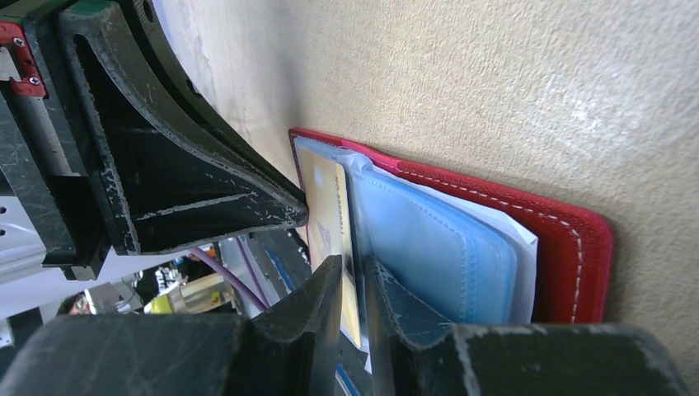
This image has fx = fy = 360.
From the camera's view, does the gold credit card located at (321,172) sit left or right of the gripper?
A: left B: right
Answer: A: left
Would getting the gold credit card located at (321,172) to the card holder located at (571,230) involve moving it closer to the camera or farther from the camera?
A: farther B: closer
Answer: B: closer
Which way, left or right, should the gold credit card located at (321,172) be dragged across the image to reach the card holder located at (571,230)?
A: right B: left
Answer: A: right
